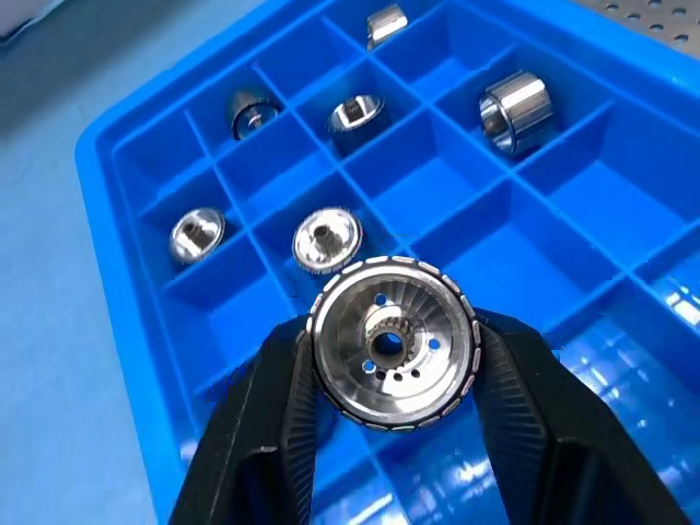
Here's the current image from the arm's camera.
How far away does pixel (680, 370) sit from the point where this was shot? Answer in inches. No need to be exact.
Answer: around 6 inches
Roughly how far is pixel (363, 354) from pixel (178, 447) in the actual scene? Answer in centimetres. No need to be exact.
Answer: around 8 centimetres
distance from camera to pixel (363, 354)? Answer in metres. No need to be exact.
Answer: around 0.10 metres
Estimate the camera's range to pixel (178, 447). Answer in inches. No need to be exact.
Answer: around 5 inches
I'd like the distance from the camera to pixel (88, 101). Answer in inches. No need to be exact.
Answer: around 14 inches
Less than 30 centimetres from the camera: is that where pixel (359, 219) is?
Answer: yes
